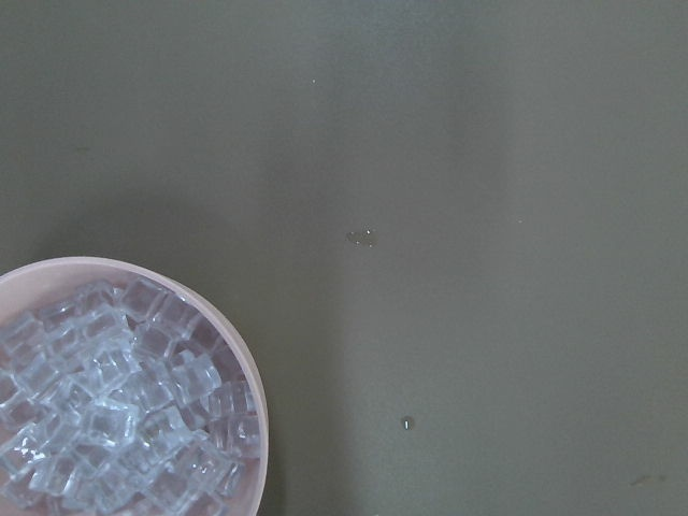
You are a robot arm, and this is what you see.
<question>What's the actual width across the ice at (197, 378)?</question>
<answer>About 2.5cm, judging by the image.</answer>
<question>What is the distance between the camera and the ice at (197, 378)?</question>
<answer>Roughly 30.3cm from the viewpoint.</answer>
